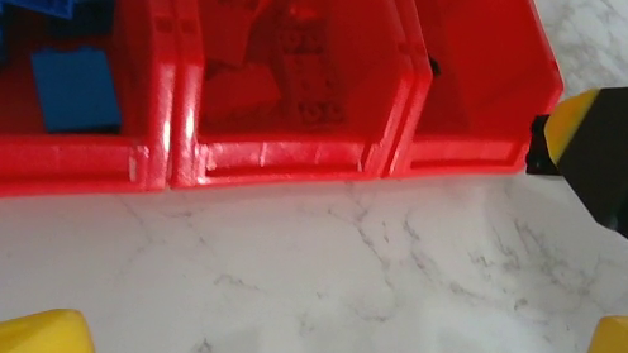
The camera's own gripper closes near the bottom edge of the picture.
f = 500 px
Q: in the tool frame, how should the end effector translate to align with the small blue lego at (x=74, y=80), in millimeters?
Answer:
Left: 123 millimeters, up: 4 millimeters.
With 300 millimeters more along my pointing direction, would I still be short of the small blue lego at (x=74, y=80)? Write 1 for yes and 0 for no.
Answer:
0
